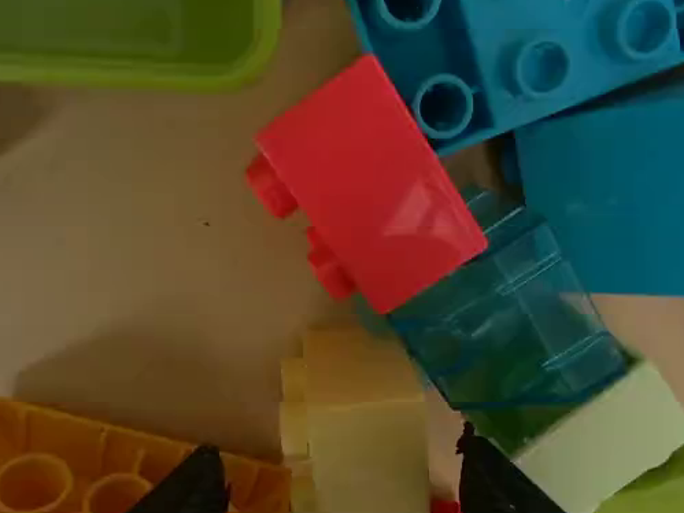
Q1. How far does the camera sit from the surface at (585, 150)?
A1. 8.4 centimetres.

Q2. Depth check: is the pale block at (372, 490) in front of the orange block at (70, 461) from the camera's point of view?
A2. Yes.

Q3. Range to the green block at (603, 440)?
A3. 8.8 centimetres.

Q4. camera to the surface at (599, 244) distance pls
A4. 8.8 centimetres.

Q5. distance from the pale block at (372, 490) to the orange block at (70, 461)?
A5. 6.5 centimetres.

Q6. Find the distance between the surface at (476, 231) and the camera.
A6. 7.5 centimetres.

